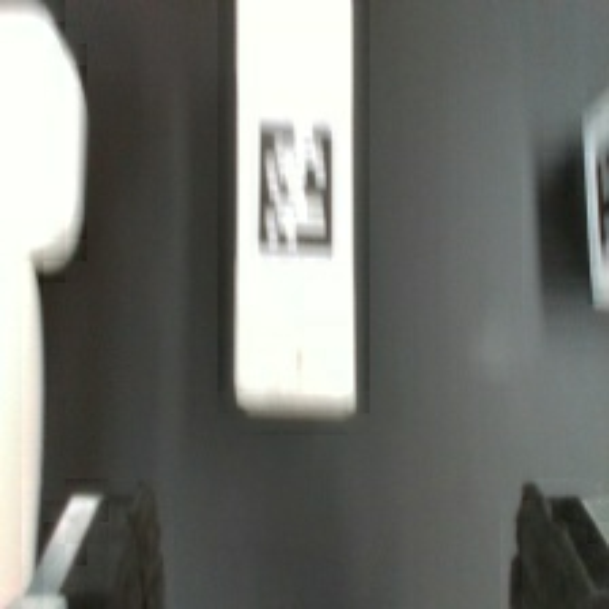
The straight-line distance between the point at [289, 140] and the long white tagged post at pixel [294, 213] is 11 mm.
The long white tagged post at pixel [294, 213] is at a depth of 109 mm.
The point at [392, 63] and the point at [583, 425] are 93 mm apart.
